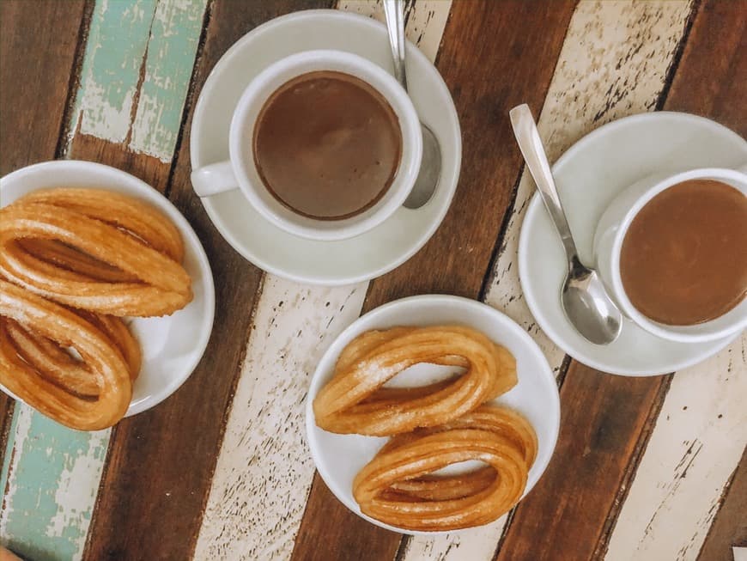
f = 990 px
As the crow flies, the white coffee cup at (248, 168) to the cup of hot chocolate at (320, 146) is 0.04 meters.
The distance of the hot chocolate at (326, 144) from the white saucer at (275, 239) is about 0.07 meters.
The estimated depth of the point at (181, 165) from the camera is 0.59 meters.
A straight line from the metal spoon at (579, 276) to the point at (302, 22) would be 0.20 meters long.
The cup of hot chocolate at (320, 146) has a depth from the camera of 0.52 meters.
